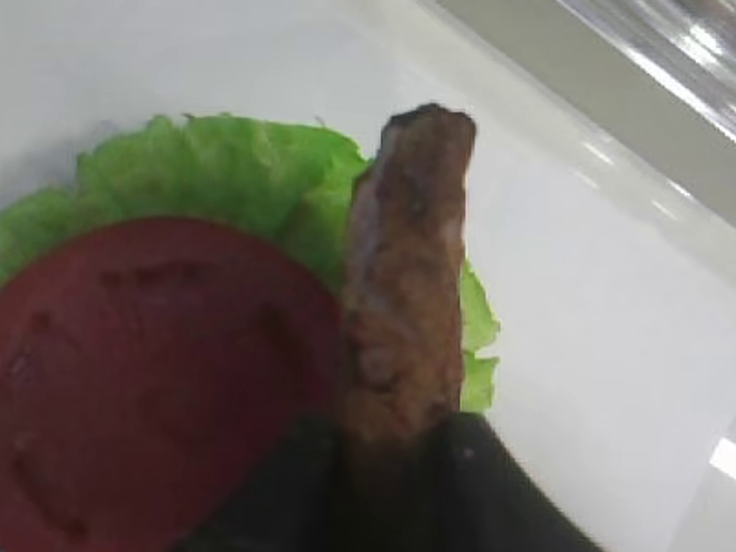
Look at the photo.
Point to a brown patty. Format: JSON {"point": [403, 308]}
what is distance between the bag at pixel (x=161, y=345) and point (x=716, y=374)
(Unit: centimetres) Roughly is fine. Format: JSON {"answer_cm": null}
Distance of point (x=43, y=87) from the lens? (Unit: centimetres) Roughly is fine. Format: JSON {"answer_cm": 21}
